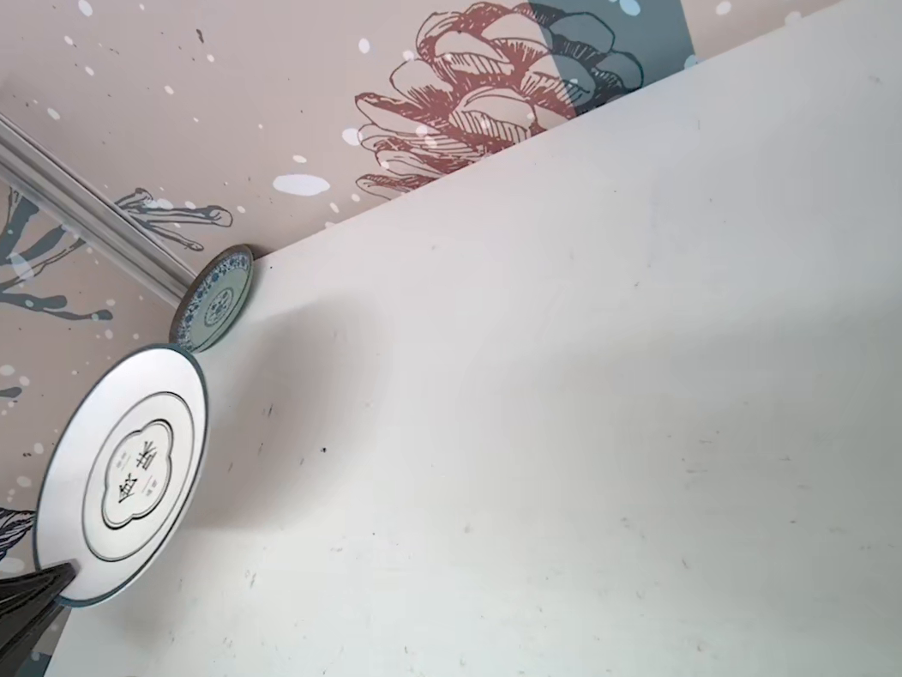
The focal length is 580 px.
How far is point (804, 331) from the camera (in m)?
0.275
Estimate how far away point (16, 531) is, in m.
0.644
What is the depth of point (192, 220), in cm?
70.7
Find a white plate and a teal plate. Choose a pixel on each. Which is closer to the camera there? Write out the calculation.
White plate: at (124, 467), depth ≈ 41.0 cm
Teal plate: at (215, 299), depth ≈ 70.8 cm
Compare the depths: 41.0 < 70.8
Closer: white plate
